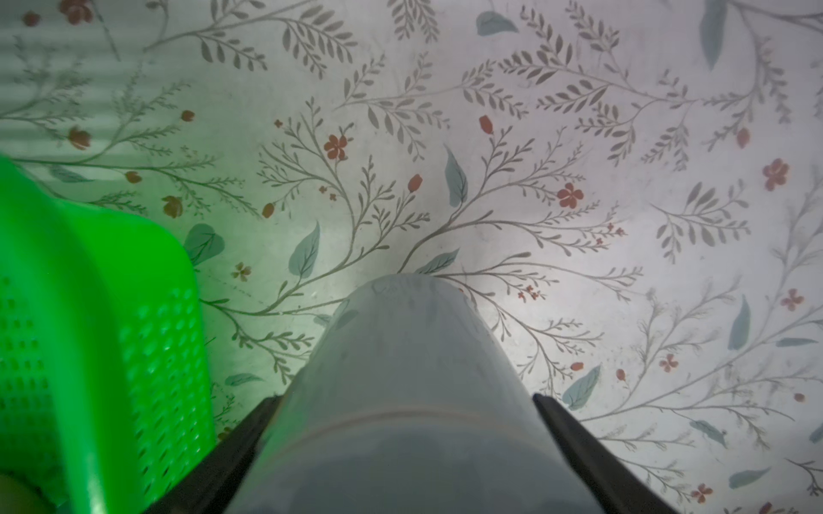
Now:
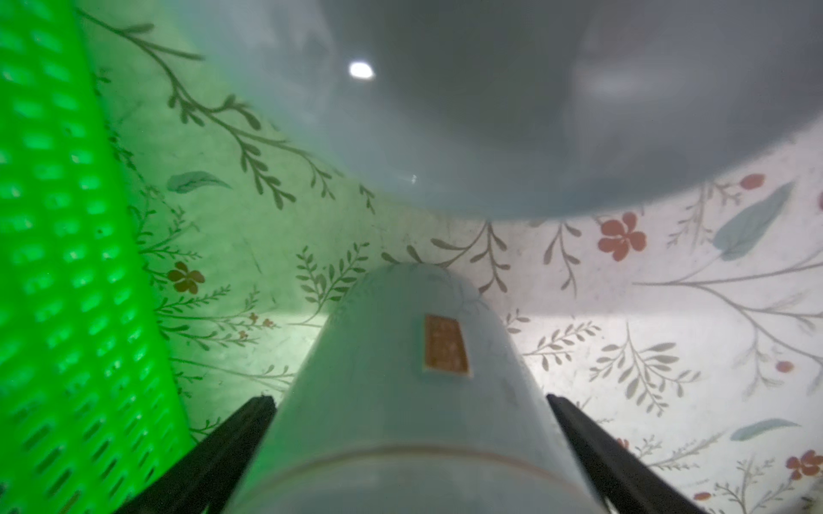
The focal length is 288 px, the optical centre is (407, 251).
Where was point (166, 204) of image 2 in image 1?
[224, 393]
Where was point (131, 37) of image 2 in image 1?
[215, 306]
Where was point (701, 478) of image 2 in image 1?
out of view
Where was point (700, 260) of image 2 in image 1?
hidden
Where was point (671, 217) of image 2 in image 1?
[535, 387]
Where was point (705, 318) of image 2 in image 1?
hidden
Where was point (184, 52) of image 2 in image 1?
[245, 312]
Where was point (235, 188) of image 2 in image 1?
[269, 382]
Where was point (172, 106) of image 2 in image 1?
[235, 339]
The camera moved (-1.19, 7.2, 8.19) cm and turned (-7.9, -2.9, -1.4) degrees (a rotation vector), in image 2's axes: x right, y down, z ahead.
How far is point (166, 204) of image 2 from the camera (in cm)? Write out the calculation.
Same point in image 1: (224, 393)
Lens distortion: small, but non-square pixels can throw off triangulation
Estimated depth ~ 11.3 cm
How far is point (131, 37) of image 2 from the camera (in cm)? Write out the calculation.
Same point in image 1: (215, 306)
Lens distortion: small, but non-square pixels can throw off triangulation
Estimated depth ~ 9.8 cm
